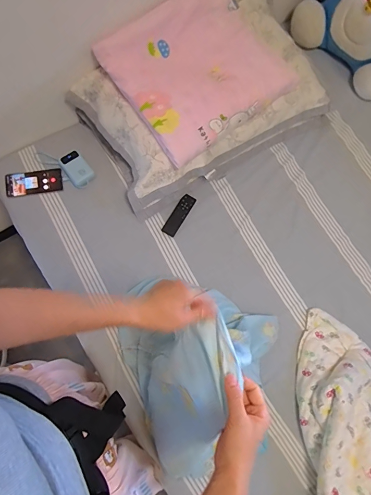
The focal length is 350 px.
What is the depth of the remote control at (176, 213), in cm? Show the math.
Edges: (190, 195), (166, 234)
Actual size parallel to the image plane ≈ 13.9 cm
Apparent size = √((190 − 166)² + (234 − 195)²) = 46 px
Distance from the camera = focal length × actual size ÷ apparent size = 350 × 13.9 ÷ 46 = 105.8 cm
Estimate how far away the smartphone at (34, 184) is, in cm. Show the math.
Edges: (5, 186), (62, 179)
Actual size parallel to the image plane ≈ 17.5 cm
Apparent size = √((62 − 5)² + (186 − 179)²) = 57 px
Distance from the camera = focal length × actual size ÷ apparent size = 350 × 17.5 ÷ 57 = 107.5 cm
